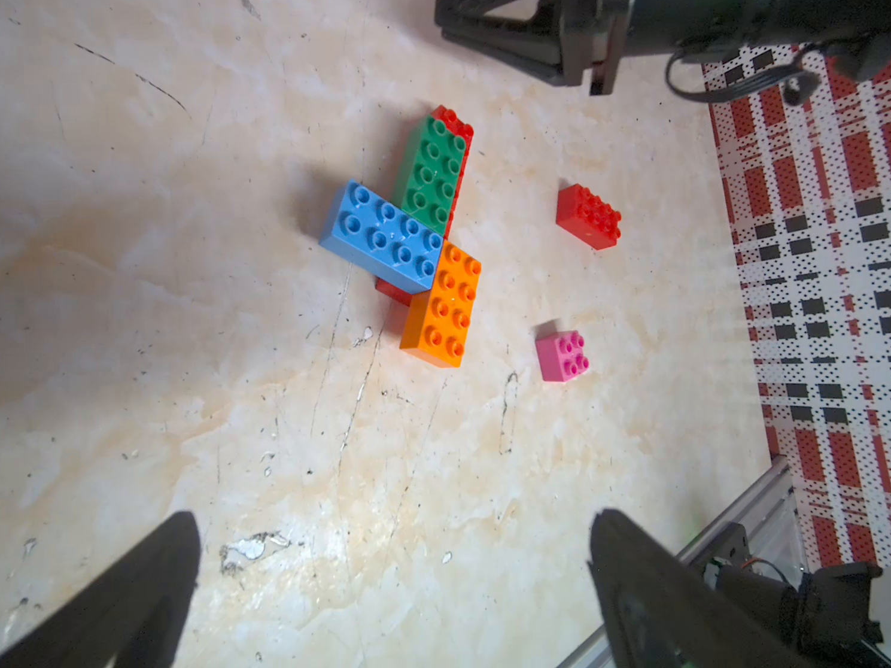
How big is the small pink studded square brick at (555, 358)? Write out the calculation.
Real size ≈ 3.6 cm
Edge pixels: (540, 362), (583, 352)
Size in pixels = √((583 - 540)² + (362 - 352)²) = 44 px
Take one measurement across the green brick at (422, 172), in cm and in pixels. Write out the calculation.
Real size ≈ 3.5 cm
Edge pixels: (401, 167), (457, 181)
Size in pixels = √((457 - 401)² + (181 - 167)²) = 58 px
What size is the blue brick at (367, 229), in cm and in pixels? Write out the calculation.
Real size ≈ 6.4 cm
Edge pixels: (330, 209), (435, 267)
Size in pixels = √((435 - 330)² + (267 - 209)²) = 120 px
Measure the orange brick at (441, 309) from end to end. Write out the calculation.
Real size ≈ 6.5 cm
Edge pixels: (428, 361), (458, 247)
Size in pixels = √((458 - 428)² + (361 - 247)²) = 118 px
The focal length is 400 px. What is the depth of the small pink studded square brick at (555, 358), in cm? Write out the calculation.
Depth = focal length × real size / size in pixels = 400 × 3.6 / 44 = 32.7 cm
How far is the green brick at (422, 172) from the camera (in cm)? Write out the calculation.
Depth = focal length × real size / size in pixels = 400 × 3.5 / 58 = 24.1 cm
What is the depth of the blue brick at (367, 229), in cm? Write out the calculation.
Depth = focal length × real size / size in pixels = 400 × 6.4 / 120 = 21.3 cm
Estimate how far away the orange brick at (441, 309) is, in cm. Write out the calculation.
Depth = focal length × real size / size in pixels = 400 × 6.5 / 118 = 22.0 cm
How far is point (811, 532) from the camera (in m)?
0.571
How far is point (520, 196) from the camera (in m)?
0.335
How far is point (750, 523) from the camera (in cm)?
48.8
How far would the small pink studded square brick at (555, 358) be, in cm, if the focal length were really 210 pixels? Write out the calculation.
Depth = focal length × real size / size in pixels = 210 × 3.6 / 44 = 17.2 cm
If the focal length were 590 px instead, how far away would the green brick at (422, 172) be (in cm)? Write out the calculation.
Depth = focal length × real size / size in pixels = 590 × 3.5 / 58 = 35.6 cm
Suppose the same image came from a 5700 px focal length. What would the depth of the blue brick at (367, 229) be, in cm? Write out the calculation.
Depth = focal length × real size / size in pixels = 5700 × 6.4 / 120 = 304.0 cm
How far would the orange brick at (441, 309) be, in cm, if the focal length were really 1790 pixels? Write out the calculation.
Depth = focal length × real size / size in pixels = 1790 × 6.5 / 118 = 98.6 cm
